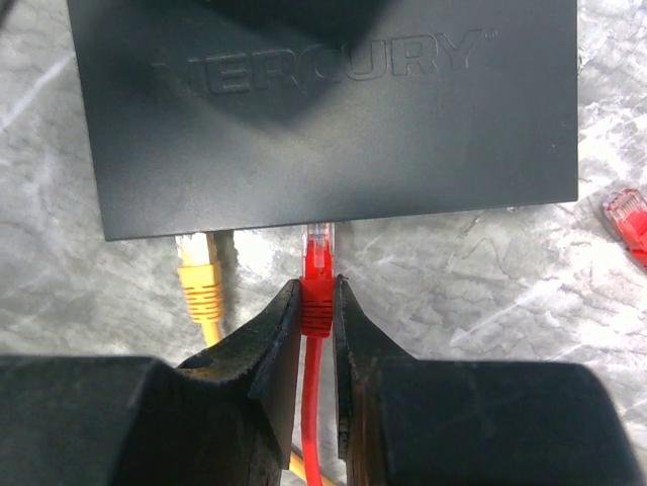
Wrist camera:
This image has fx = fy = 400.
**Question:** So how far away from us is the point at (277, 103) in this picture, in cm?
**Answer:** 12.6

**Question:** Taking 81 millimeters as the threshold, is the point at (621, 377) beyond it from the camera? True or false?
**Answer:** True

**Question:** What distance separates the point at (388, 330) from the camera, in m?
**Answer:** 0.162

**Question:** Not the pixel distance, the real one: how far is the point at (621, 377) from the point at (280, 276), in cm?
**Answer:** 14.5

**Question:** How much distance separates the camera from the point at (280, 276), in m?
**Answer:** 0.161

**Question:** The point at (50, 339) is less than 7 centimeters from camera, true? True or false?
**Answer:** False

